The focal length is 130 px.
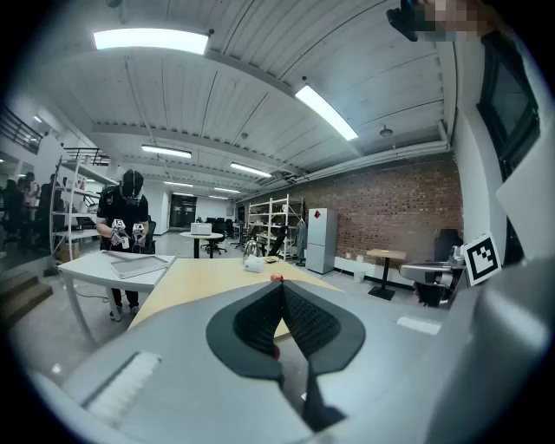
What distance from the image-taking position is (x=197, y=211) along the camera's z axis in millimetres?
5195

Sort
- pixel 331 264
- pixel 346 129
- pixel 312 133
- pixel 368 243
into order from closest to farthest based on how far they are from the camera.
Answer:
1. pixel 346 129
2. pixel 312 133
3. pixel 368 243
4. pixel 331 264

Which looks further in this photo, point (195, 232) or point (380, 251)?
point (195, 232)

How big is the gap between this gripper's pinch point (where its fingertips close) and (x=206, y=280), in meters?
0.799

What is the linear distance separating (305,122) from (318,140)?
0.569m

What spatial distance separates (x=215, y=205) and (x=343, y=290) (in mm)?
5672

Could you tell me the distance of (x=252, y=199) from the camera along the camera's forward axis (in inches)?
242.48

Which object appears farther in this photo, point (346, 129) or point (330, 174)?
point (330, 174)

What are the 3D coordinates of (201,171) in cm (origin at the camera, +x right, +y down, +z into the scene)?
(-261.7, -161.4, 386.5)

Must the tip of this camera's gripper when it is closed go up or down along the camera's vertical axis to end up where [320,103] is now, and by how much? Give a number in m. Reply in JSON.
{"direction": "up", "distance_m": 1.351}

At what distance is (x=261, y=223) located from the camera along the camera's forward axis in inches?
197.08

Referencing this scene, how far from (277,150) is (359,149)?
1.881 metres

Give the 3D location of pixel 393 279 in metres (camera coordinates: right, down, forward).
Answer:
(2.199, 1.173, 1.931)

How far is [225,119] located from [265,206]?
3768 mm

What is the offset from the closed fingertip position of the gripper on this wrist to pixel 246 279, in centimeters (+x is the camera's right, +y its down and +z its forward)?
(-22.1, 33.8, 67.8)

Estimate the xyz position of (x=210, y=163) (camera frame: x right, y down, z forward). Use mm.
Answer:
(-2158, -1740, 3612)

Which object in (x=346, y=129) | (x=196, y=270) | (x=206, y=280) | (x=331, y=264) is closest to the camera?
(x=206, y=280)

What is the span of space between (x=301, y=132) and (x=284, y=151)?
0.784 metres

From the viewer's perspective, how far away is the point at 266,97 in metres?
1.449

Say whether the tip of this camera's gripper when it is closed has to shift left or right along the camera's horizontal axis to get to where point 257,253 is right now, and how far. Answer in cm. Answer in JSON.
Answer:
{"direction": "left", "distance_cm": 19.4}

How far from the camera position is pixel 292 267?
3.583 ft

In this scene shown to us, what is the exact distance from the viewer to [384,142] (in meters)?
2.035

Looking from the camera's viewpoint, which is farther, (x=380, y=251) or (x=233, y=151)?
(x=233, y=151)

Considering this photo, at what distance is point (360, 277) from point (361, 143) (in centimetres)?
274.2

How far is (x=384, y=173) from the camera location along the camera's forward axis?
2.249 m

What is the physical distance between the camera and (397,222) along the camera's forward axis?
6.718ft

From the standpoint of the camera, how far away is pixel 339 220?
9.981ft
